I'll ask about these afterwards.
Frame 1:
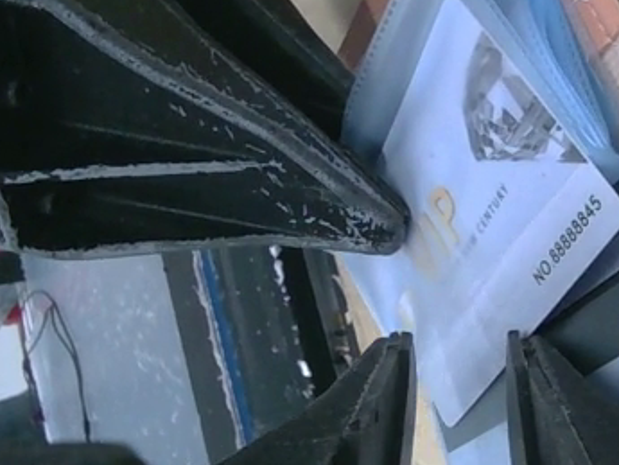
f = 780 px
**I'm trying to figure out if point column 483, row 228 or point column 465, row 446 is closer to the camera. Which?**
point column 483, row 228

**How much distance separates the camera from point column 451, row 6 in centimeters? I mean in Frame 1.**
14.4 centimetres

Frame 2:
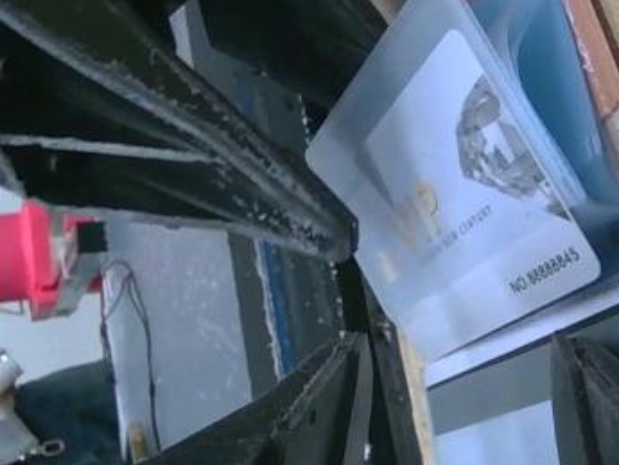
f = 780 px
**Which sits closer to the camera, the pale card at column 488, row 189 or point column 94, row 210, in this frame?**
the pale card at column 488, row 189

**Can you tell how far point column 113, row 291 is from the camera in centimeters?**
75.8 centimetres

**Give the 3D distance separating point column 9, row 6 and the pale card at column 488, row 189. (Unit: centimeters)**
9.3 centimetres

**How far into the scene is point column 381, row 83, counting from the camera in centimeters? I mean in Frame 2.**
17.6 centimetres

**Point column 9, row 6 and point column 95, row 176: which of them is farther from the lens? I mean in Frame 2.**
point column 95, row 176

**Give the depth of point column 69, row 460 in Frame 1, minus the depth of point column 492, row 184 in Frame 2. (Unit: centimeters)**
-11.6 centimetres

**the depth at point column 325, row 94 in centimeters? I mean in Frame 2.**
20.5 centimetres

